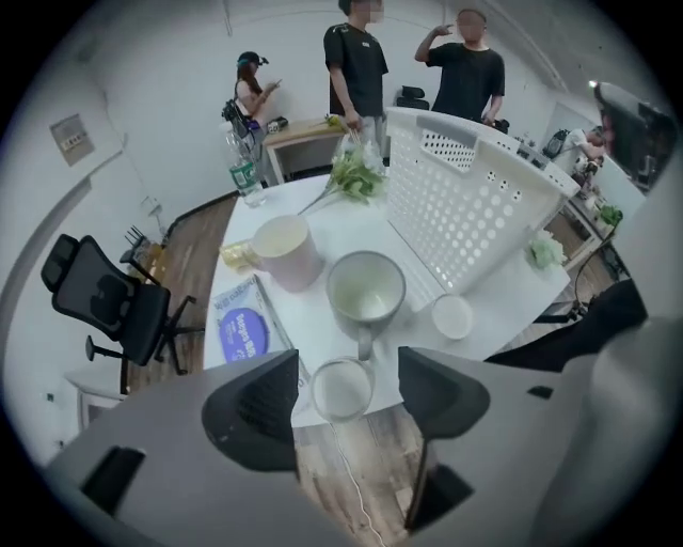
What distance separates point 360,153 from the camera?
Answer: About 31.8 cm.
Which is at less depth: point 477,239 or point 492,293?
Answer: Point 477,239.
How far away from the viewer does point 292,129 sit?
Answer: About 114.1 cm.
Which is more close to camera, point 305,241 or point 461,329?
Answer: Point 461,329.
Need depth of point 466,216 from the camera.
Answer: About 15.6 cm.
